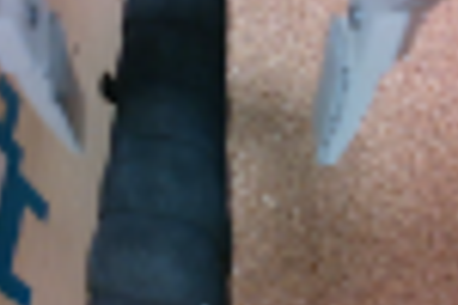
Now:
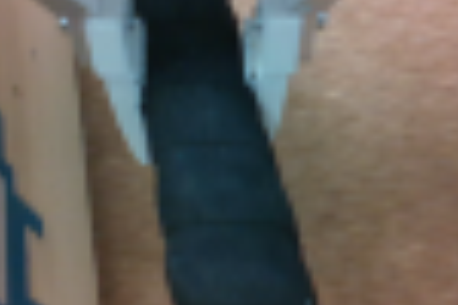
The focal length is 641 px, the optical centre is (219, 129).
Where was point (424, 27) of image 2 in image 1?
out of view
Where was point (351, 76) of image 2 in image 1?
out of view
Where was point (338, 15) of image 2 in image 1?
out of view
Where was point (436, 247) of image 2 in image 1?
out of view
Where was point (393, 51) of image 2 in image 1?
out of view
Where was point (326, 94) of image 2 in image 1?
out of view
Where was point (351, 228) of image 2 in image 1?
out of view
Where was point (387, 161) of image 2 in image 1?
out of view
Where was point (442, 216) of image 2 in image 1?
out of view
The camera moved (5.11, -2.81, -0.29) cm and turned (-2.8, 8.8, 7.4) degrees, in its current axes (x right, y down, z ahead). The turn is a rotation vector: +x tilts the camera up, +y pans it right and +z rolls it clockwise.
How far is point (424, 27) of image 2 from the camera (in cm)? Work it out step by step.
In image 1: out of view, so can't triangulate
Depth by eye ≈ 33.8 cm
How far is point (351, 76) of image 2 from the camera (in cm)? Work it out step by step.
In image 1: out of view, so can't triangulate
Depth by eye ≈ 32.9 cm
